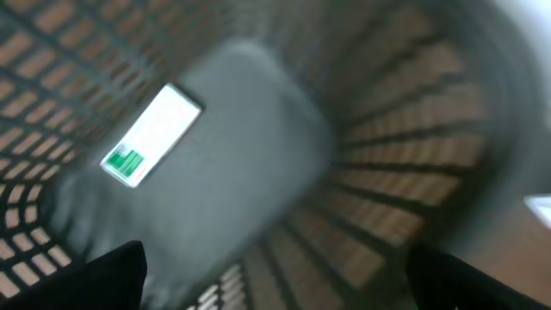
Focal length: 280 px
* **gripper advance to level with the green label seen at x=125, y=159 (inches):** 9.6
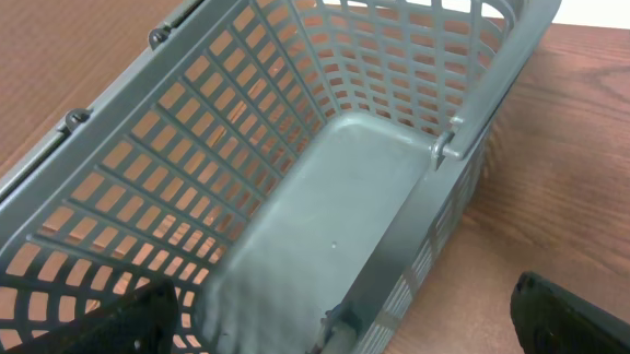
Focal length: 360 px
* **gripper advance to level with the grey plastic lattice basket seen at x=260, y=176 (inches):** 13.0
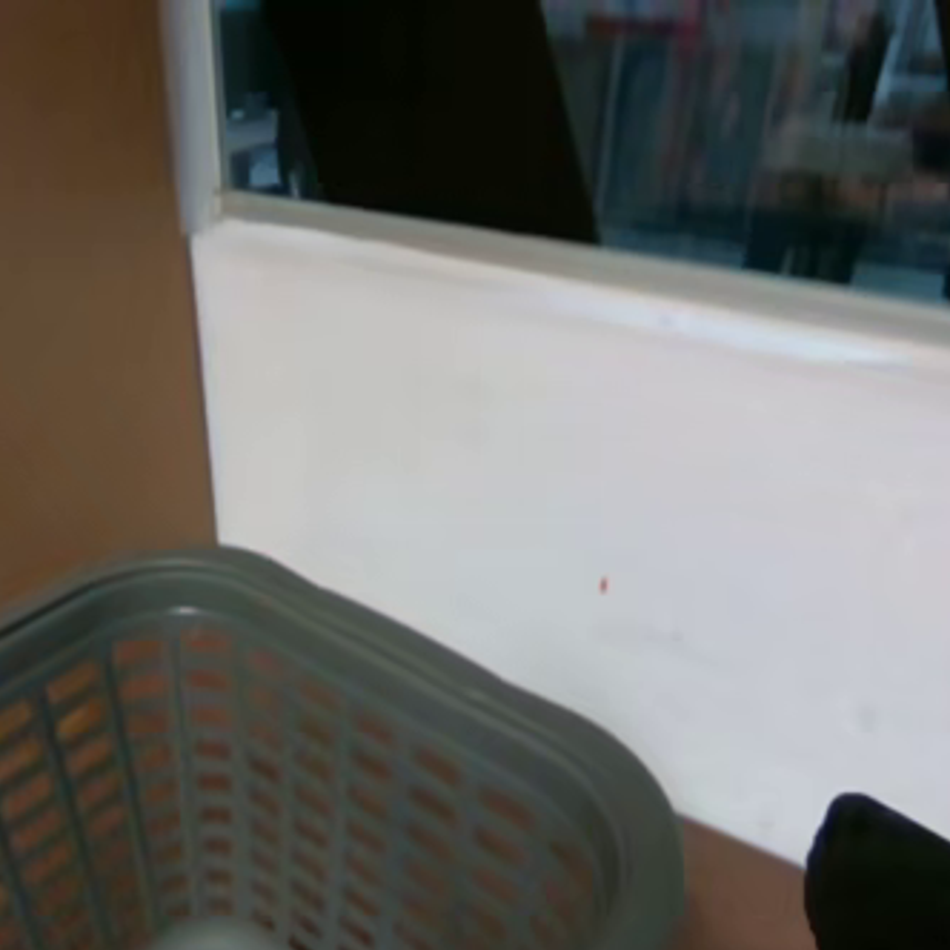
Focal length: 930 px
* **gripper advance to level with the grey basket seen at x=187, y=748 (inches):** 12.4
